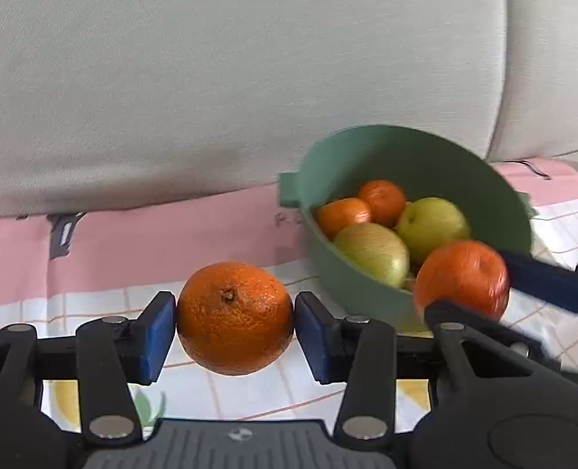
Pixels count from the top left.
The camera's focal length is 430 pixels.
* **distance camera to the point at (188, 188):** 0.42 meters
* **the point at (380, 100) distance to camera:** 0.45 meters
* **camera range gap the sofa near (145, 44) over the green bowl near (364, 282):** 0.07 meters
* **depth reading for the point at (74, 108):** 0.34 meters
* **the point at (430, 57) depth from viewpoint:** 0.44 meters
